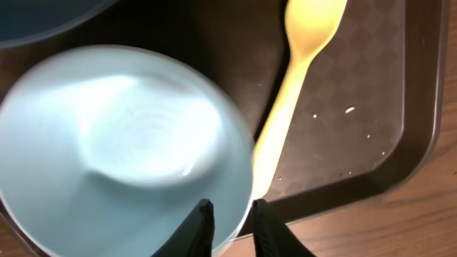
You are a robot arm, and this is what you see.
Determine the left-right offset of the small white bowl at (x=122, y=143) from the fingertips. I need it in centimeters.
6.8 cm to the left

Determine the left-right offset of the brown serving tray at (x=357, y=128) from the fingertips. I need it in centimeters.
9.2 cm to the right

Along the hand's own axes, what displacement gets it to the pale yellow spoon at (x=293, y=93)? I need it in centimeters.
3.9 cm to the right, 2.9 cm up, 6.7 cm forward

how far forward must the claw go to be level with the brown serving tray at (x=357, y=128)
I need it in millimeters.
79 mm

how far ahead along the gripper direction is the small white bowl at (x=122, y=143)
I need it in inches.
2.2 in

